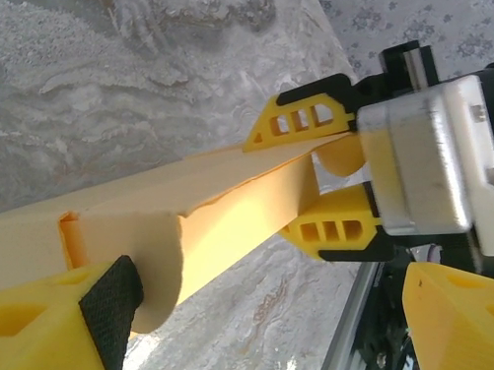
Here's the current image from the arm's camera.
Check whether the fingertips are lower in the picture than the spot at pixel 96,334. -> no
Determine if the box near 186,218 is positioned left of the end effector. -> yes
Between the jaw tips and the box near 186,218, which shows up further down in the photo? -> the jaw tips
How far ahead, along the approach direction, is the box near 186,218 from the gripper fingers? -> 0.7 cm
